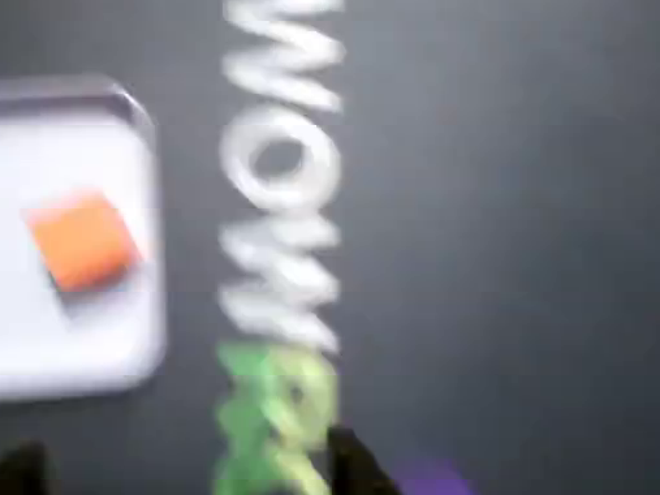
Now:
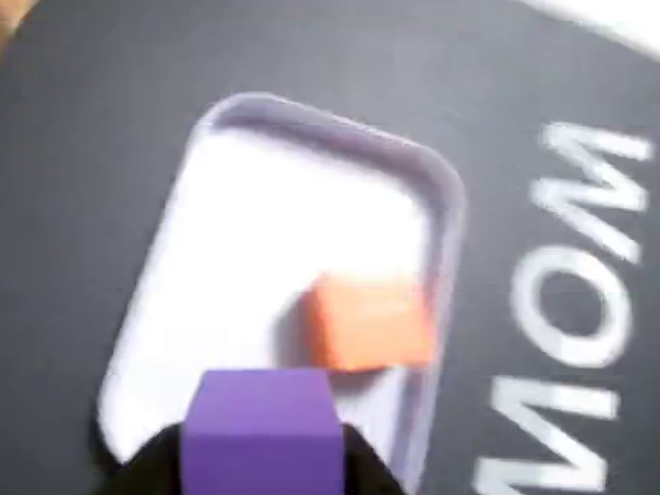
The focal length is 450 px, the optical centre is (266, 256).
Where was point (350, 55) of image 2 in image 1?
out of view
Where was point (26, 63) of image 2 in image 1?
out of view
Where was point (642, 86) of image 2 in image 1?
out of view
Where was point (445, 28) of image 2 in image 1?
out of view
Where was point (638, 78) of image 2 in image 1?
out of view
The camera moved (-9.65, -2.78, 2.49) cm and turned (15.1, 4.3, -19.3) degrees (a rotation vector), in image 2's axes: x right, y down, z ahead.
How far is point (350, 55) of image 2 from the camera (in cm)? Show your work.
Same point in image 1: out of view, so can't triangulate
Depth ≈ 20.8 cm
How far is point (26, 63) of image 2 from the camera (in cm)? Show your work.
Same point in image 1: out of view, so can't triangulate
Depth ≈ 17.8 cm
